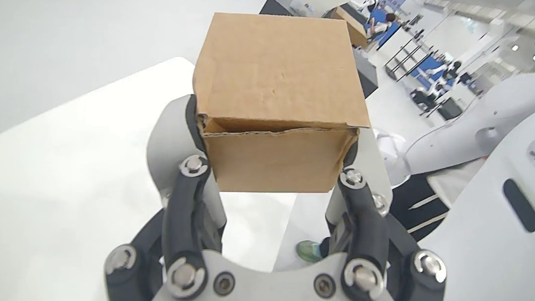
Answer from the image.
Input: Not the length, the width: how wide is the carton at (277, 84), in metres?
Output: Just about 0.073 metres.
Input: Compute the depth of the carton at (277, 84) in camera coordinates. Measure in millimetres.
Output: Its depth is about 105 millimetres.
